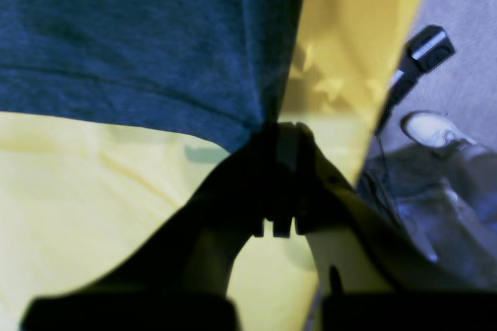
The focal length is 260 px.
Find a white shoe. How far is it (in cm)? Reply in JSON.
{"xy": [428, 127], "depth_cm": 96.5}
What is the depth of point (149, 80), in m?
0.139
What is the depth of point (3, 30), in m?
0.127
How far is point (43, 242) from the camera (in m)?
0.233
